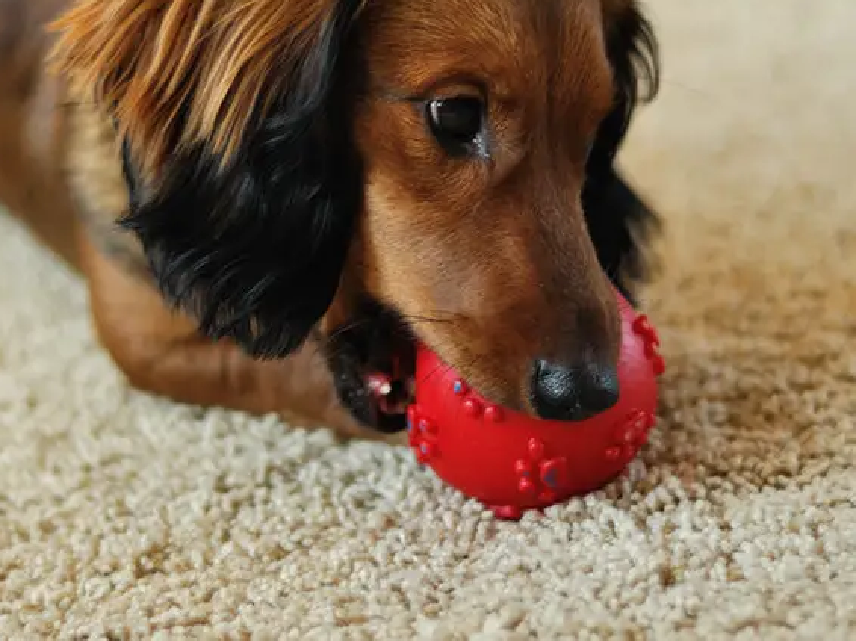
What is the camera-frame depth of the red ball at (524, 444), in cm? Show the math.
Opposite edges: (408, 435), (665, 369)
Actual size parallel to the image plane: about 6.5 cm
Size in pixels = sqrt((665 - 408)^2 + (435 - 369)^2) = 265 px
Focal length: about 2330 px
Depth = focal length * actual size / size in pixels = 2330 * 6.5 / 265 = 57.2 cm
